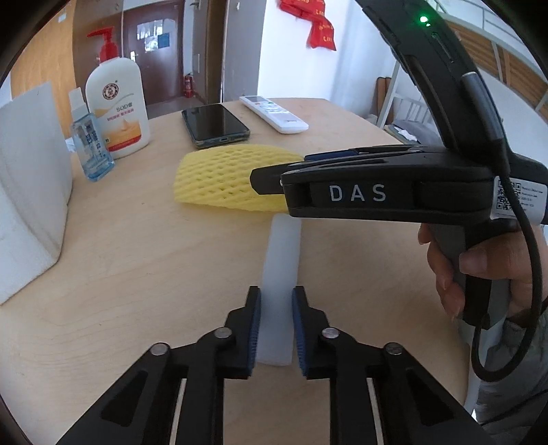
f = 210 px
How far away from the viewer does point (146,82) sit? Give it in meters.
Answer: 2.322 m.
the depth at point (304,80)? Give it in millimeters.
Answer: 1346 mm.
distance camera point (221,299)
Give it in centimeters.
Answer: 12.9 cm.
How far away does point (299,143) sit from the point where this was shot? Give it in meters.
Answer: 0.270 m.
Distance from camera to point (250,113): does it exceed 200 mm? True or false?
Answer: True.
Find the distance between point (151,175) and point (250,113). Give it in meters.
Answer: 0.227 m.
